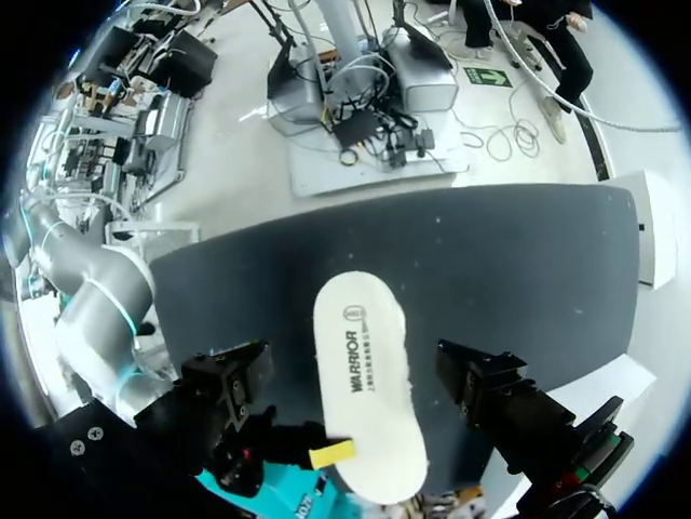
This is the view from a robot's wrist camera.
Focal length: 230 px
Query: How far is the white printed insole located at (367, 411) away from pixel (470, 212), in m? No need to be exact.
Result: 0.26
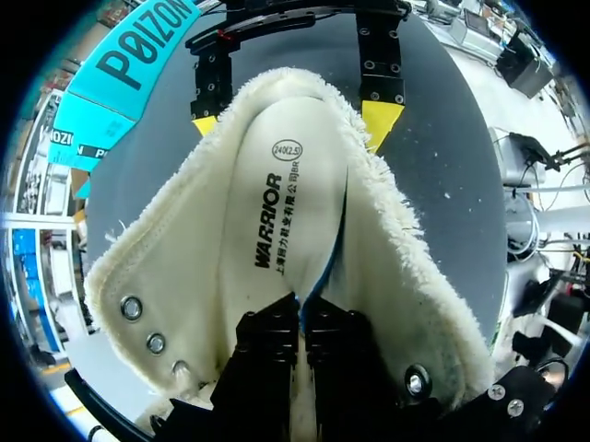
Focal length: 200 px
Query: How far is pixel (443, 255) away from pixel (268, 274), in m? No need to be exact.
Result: 0.11
